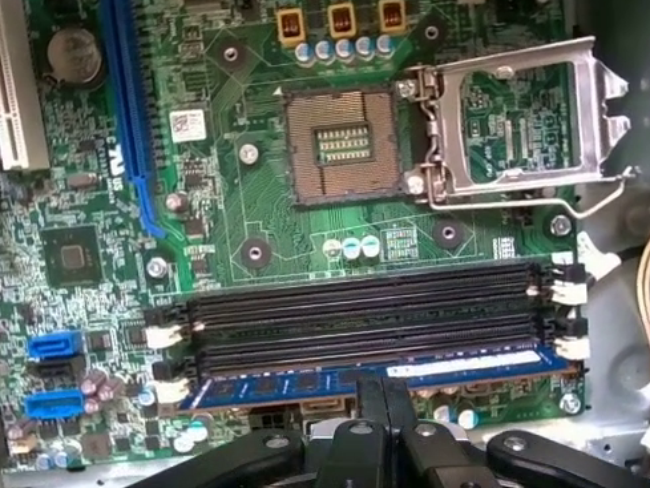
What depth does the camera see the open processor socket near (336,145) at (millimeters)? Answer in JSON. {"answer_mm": 199}
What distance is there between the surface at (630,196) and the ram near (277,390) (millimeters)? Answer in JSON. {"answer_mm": 159}
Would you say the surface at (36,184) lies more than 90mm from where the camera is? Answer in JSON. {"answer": true}
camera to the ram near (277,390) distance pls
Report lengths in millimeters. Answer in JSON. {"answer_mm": 191}
